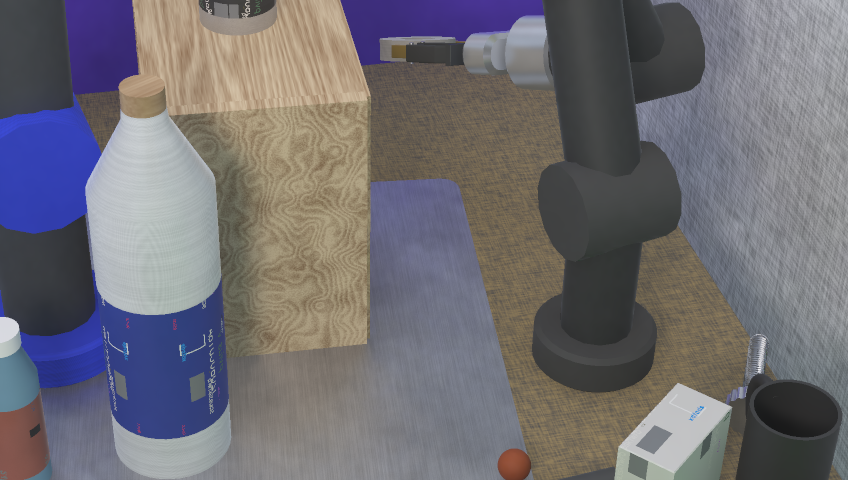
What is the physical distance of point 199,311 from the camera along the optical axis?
3.737ft

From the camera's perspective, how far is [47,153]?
1.182m

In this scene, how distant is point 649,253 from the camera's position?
1463 millimetres

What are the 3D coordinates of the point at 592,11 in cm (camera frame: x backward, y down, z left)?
(-118.9, -16.6, -12.3)

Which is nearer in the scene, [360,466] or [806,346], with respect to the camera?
[360,466]

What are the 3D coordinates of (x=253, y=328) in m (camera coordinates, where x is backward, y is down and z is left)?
(-1.317, 0.071, 0.137)

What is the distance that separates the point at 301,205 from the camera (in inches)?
49.46

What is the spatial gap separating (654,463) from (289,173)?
1.162 ft

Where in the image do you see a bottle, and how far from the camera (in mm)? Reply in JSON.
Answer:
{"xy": [159, 290], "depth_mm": 1112}

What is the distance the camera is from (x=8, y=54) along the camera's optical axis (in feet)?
3.759

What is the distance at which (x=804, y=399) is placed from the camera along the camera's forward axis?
119.2 cm

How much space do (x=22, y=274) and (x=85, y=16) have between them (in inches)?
18.42

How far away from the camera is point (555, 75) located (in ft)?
4.009

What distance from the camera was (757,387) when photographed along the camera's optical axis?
4.008 ft

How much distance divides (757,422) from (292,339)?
15.33 inches

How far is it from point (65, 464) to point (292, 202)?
0.260 metres

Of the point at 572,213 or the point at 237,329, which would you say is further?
the point at 237,329
